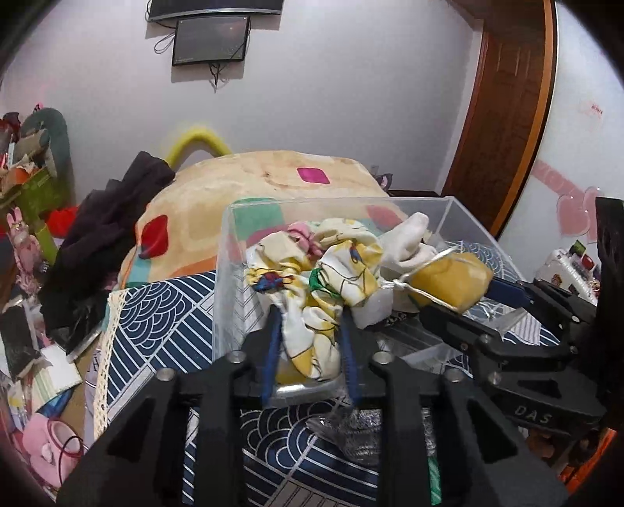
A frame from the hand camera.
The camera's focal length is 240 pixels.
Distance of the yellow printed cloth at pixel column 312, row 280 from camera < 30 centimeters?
yes
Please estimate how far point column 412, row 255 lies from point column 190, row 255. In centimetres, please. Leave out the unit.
40.0
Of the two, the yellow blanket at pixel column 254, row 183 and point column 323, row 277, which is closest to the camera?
point column 323, row 277
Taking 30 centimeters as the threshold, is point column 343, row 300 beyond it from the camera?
no
